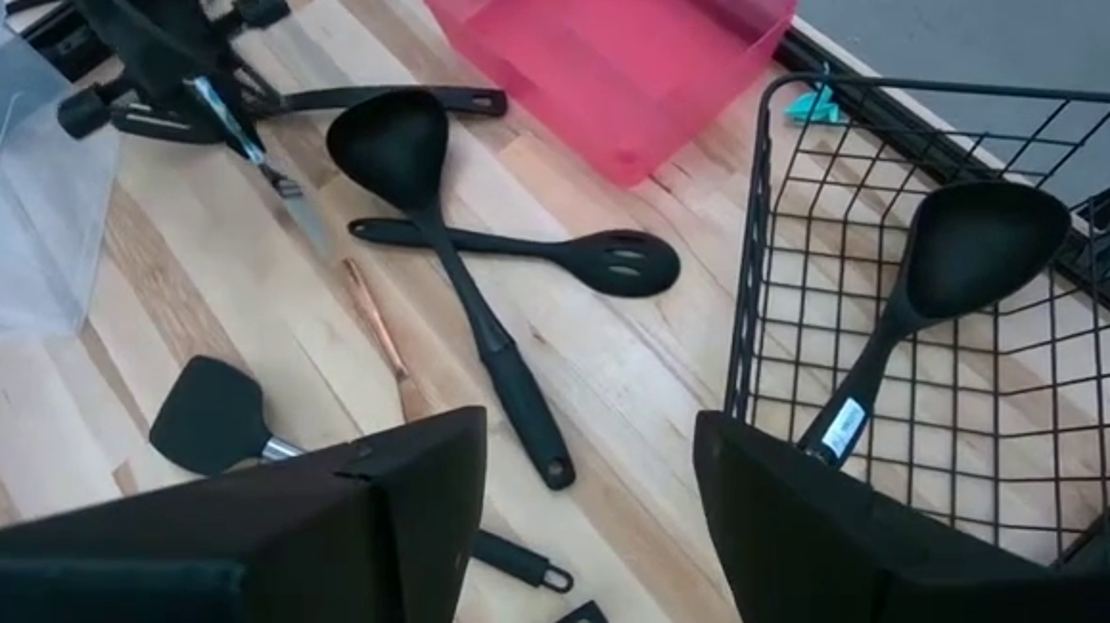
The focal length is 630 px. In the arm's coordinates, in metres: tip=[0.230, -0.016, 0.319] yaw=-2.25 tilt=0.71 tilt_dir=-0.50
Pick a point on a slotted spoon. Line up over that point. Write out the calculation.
Slotted spoon: at (553, 250)
Where the gripper would land: (623, 520)
Offset right in the picture: about -0.045 m
Offset up in the picture: about 0.196 m
Picture right, in the arm's axes = (cos(yaw), sin(yaw)) = (cos(-2.25), sin(-2.25)) = (-0.628, -0.778)
Picture up, in the arm's axes = (-sin(yaw), cos(yaw)) = (0.778, -0.628)
Move = offset right * picture right + offset up * picture up = -0.045 * (-0.628, -0.778) + 0.196 * (0.778, -0.628) = (0.181, -0.088) m
Target = tip + move = (0.230, -0.016) + (0.181, -0.088) = (0.411, -0.104) m
Distance to move = sqrt(0.181^2 + (-0.088)^2) = 0.201 m
Lined up already (within 0.02 m)? 0.201 >= 0.02, so no
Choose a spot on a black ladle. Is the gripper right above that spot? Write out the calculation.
Black ladle: at (399, 144)
Where the gripper would land: (623, 520)
Offset right in the picture: about -0.162 m
Offset up in the picture: about 0.280 m
Picture right, in the arm's axes = (cos(yaw), sin(yaw)) = (cos(-2.25), sin(-2.25)) = (-0.628, -0.778)
Picture up, in the arm's axes = (-sin(yaw), cos(yaw)) = (0.778, -0.628)
Move = offset right * picture right + offset up * picture up = -0.162 * (-0.628, -0.778) + 0.280 * (0.778, -0.628) = (0.320, -0.050) m
Target = tip + move = (0.230, -0.016) + (0.320, -0.050) = (0.550, -0.066) m
Distance to move = sqrt(0.320^2 + (-0.050)^2) = 0.324 m
Lined up (within 0.02 m)? 0.324 >= 0.02, so no
